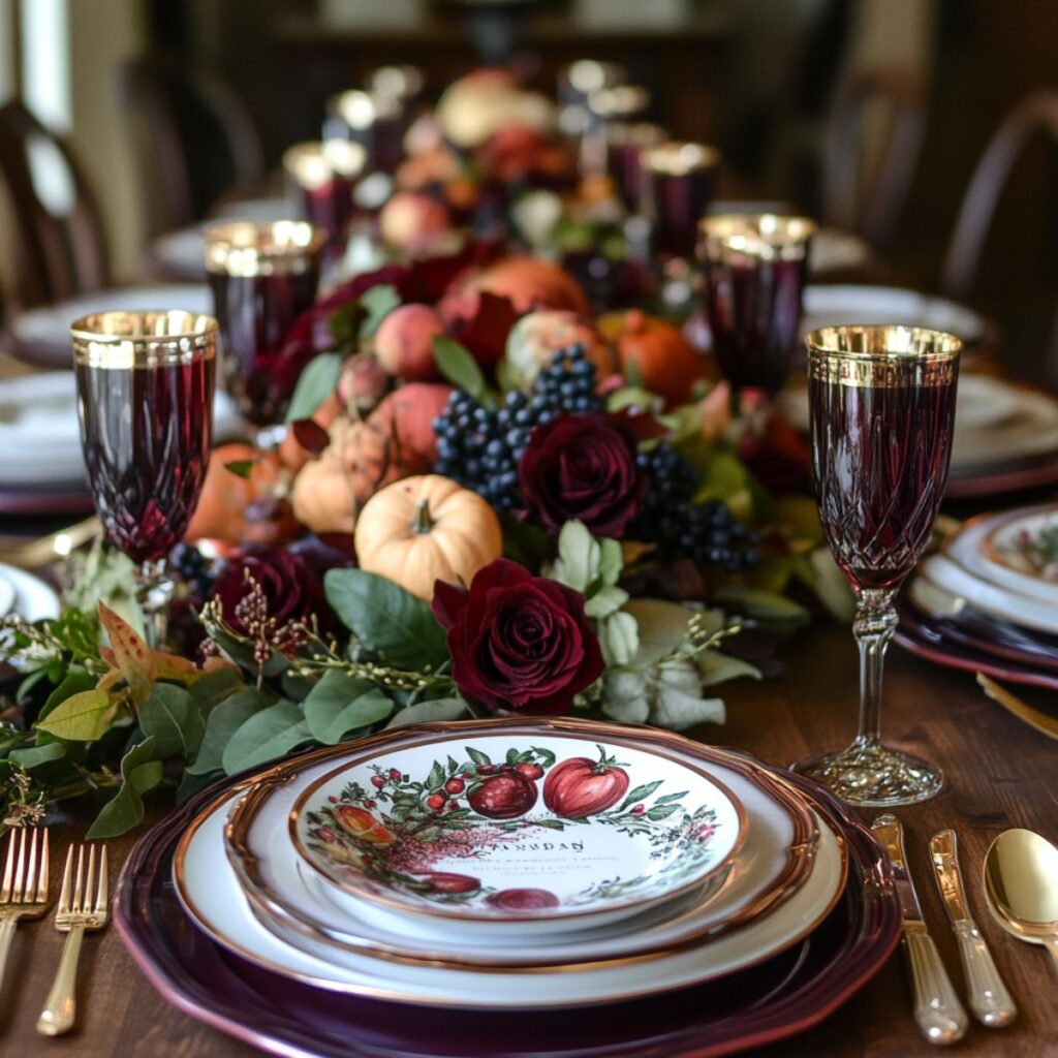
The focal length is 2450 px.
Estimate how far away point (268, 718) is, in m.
1.152
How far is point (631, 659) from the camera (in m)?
1.234
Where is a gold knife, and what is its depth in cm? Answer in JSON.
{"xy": [922, 950], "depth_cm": 98.6}
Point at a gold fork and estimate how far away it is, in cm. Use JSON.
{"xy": [75, 927], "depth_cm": 101.2}
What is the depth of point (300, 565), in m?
1.257
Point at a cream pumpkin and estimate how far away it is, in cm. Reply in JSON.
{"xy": [427, 533], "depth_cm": 125.5}
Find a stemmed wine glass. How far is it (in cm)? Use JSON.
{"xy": [878, 514], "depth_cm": 115.0}
